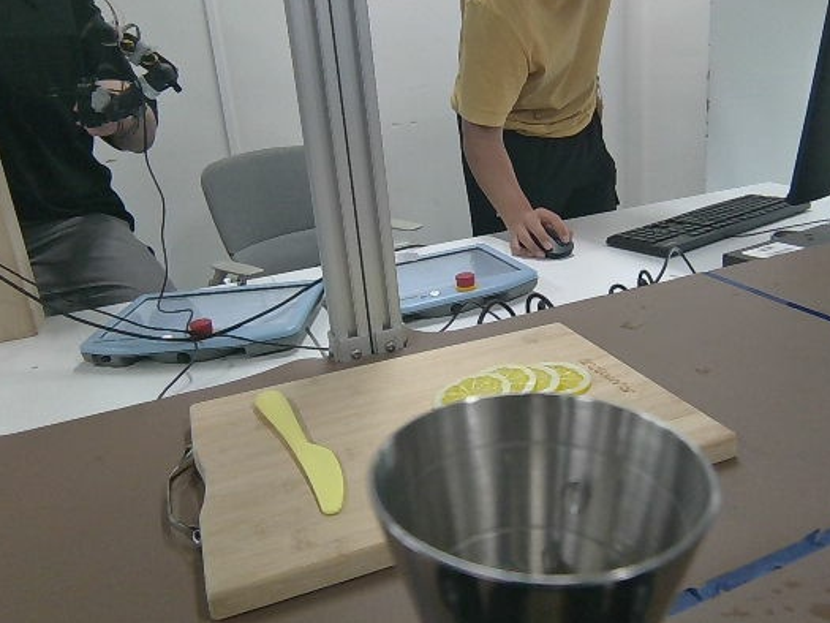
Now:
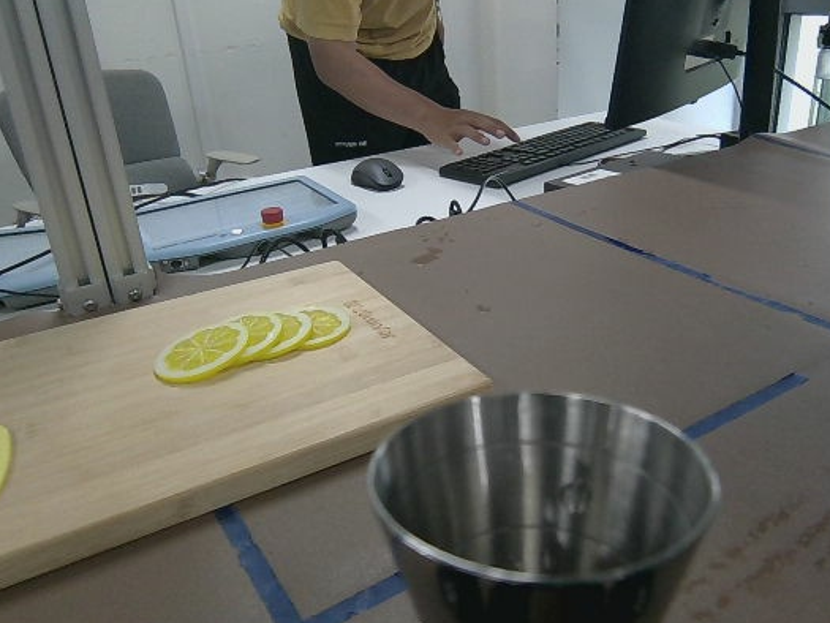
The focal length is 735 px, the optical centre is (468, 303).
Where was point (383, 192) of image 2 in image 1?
[554, 260]
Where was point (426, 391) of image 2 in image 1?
hidden
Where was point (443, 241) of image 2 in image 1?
[646, 308]
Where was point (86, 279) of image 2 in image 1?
[354, 331]
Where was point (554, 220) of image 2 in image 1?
[751, 291]
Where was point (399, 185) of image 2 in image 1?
[569, 254]
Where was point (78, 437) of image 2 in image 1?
hidden
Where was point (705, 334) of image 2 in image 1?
out of view
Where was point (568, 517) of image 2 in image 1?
moved
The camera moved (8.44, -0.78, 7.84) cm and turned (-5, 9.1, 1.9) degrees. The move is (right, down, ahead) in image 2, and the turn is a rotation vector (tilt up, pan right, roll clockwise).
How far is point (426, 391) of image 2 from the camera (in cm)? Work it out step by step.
Same point in image 1: hidden, so can't triangulate
Depth by eye ≈ 41.8 cm
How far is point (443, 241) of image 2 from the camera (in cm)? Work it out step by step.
Same point in image 1: (646, 308)
Lens distortion: small
With the camera's turn undone = (646, 308) rotated by (5, -9.1, -1.9) degrees = (525, 240)
Parallax in x = 525 − 443 = 82 px
Pixels from centre = 525 − 468 = 57 px
Depth = (focal length × move right − pixels from centre × move ahead) ÷ parallax = (735 × 8.44 − 57 × 7.84) ÷ 82 = (6203.4 − 446.88) ÷ 82 = 5756.52 ÷ 82 = 70.2 cm
